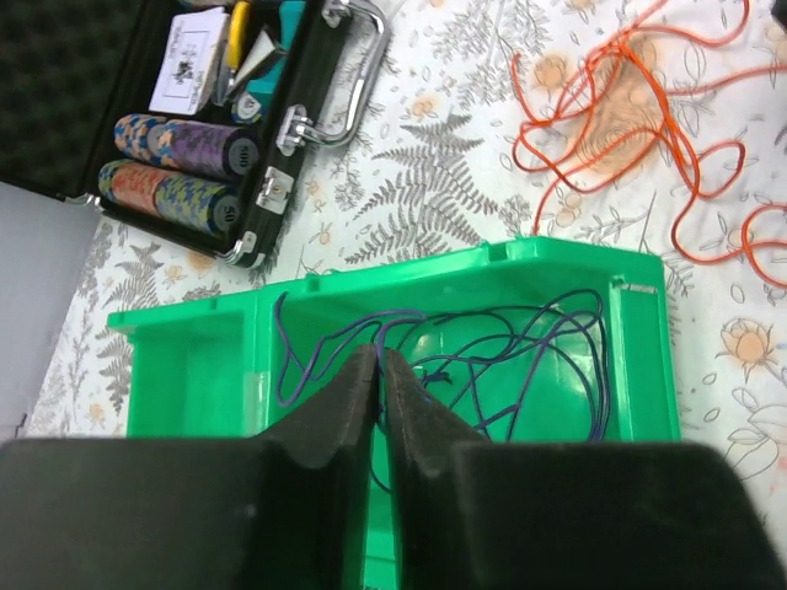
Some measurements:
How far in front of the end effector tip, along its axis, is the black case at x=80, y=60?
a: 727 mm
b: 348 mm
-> b: 348 mm
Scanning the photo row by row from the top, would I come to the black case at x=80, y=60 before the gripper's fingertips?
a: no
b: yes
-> b: yes
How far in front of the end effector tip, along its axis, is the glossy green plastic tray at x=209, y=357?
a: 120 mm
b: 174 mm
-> a: 120 mm
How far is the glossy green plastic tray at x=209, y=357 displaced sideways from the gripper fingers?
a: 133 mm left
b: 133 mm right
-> a: 133 mm left
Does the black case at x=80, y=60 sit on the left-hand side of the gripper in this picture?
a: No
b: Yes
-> b: Yes
